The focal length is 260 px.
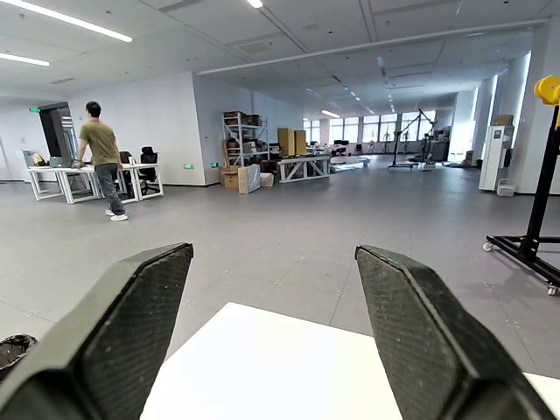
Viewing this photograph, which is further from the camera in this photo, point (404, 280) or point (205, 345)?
point (205, 345)

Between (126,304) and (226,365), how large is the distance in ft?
1.266

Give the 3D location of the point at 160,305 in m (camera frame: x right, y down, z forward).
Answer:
(-0.035, 0.022, 0.078)

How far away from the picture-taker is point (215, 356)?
41.5cm

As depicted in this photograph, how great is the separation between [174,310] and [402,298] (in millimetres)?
71

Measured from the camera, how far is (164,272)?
0.079m

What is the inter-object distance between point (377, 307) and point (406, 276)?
2.3cm

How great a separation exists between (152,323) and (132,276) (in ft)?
0.053

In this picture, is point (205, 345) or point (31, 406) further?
point (205, 345)

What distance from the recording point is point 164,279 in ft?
0.262

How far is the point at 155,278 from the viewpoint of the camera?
0.074m

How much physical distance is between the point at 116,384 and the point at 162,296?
0.024 metres

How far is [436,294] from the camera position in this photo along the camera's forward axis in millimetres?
63

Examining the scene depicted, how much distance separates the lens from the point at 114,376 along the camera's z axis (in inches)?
2.44

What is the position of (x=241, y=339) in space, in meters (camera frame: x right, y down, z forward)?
(-0.066, 0.186, 0.450)

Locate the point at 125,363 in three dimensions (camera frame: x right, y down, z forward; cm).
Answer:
(-3.7, 3.3, 6.5)

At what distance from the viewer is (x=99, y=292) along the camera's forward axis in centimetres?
6.2

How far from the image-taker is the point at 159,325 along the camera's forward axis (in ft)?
0.256

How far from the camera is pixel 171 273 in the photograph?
84mm
